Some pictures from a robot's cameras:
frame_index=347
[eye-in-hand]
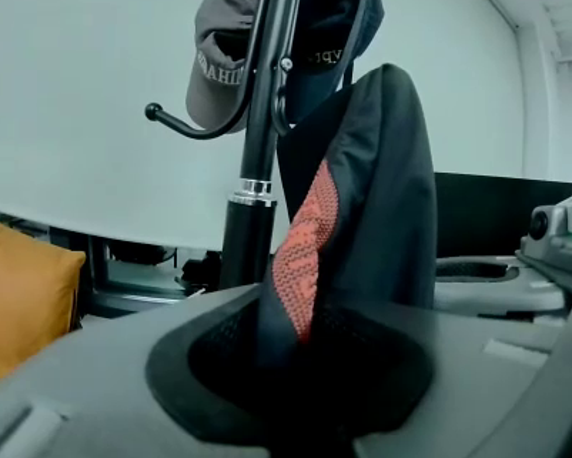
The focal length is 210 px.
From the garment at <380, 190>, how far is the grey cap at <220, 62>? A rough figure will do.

My estimate is 22 centimetres.

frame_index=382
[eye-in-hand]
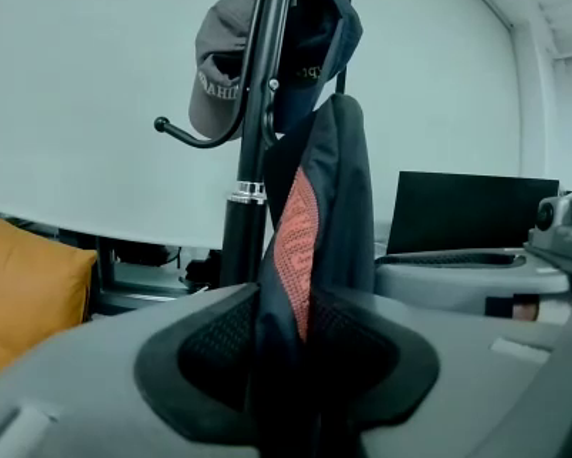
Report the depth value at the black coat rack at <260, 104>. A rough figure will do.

It's 20 centimetres away.

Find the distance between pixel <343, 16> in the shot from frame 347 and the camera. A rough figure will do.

It's 16 centimetres away.

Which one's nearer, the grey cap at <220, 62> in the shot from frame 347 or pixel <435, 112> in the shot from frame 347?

The grey cap at <220, 62> in the shot from frame 347 is the nearer one.

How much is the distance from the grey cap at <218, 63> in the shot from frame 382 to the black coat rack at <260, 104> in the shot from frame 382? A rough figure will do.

I'd say 10 centimetres.

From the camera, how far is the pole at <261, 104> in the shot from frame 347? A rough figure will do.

Its depth is about 17 centimetres.

